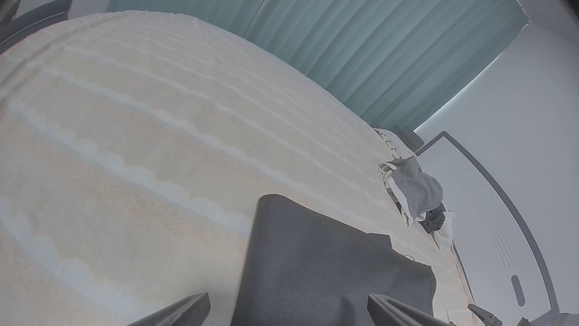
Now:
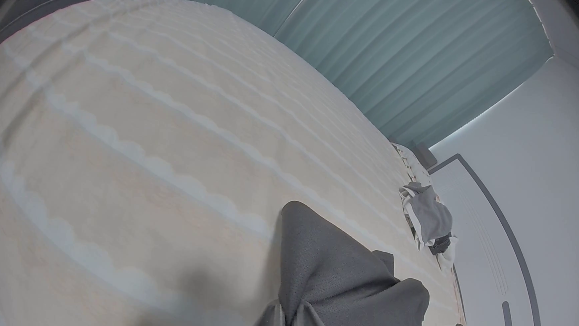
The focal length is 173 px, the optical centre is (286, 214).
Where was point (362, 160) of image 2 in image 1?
[326, 133]
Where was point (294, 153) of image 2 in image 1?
[221, 117]
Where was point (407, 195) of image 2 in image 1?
[389, 170]
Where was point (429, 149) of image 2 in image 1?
[414, 131]
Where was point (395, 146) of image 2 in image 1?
[378, 130]
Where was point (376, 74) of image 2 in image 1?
[349, 61]
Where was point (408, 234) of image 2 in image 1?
[391, 207]
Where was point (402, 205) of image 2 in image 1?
[382, 179]
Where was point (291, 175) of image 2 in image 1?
[210, 134]
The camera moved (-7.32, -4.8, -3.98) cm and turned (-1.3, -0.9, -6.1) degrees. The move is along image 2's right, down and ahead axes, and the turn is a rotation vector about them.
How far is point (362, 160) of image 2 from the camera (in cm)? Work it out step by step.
In image 1: (326, 133)
Lens distortion: too large to triangulate
Depth ≈ 40.6 cm
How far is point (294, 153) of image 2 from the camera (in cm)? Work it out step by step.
In image 1: (221, 117)
Lens distortion: too large to triangulate
Depth ≈ 22.4 cm
